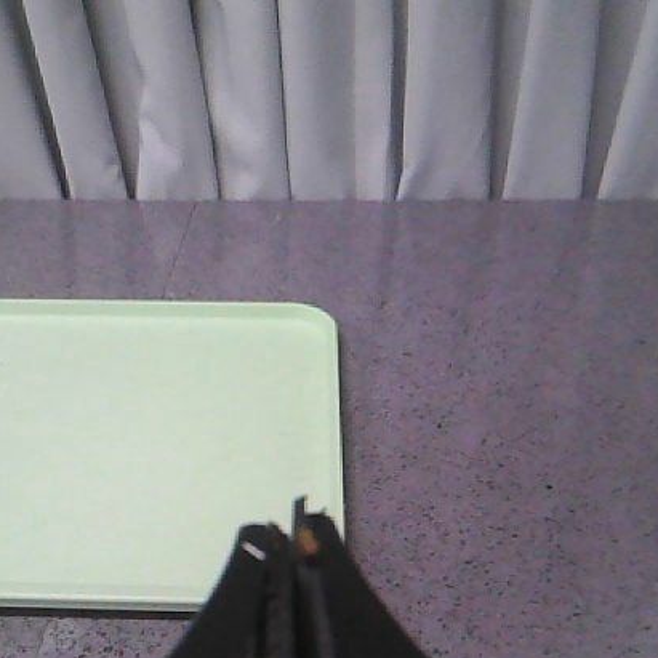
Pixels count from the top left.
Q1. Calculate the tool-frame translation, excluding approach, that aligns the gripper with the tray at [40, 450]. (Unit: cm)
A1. It's 13.1cm left and 12.2cm down.

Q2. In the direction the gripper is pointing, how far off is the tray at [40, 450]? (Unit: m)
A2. 0.285m ahead.

